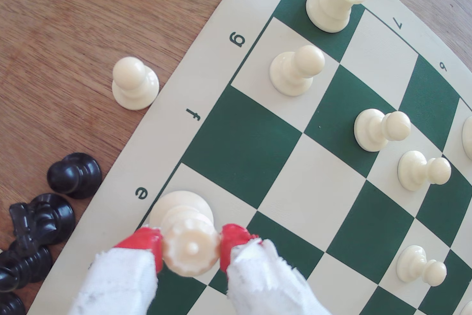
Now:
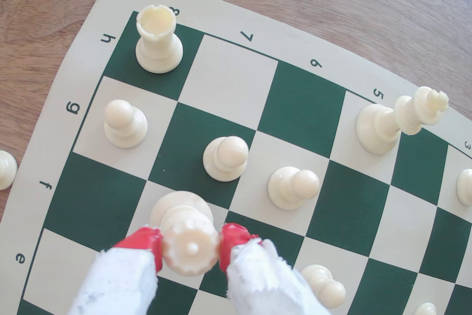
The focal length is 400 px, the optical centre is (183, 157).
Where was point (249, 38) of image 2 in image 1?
[399, 26]
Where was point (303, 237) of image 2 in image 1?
[413, 218]
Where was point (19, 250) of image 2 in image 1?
[142, 183]
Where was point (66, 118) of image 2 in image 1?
[229, 48]
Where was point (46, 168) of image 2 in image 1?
[196, 96]
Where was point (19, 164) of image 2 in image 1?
[162, 85]
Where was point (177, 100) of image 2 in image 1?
[339, 62]
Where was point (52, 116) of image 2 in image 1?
[212, 43]
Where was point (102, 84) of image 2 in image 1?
[271, 24]
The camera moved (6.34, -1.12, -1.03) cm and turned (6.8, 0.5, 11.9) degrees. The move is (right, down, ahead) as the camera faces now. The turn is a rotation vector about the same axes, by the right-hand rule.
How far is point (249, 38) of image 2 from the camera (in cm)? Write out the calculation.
Same point in image 1: (399, 26)
Lens distortion: too large to triangulate
Depth ≈ 18.4 cm
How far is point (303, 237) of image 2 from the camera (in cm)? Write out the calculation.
Same point in image 1: (413, 218)
Lens distortion: too large to triangulate
Depth ≈ 17.0 cm
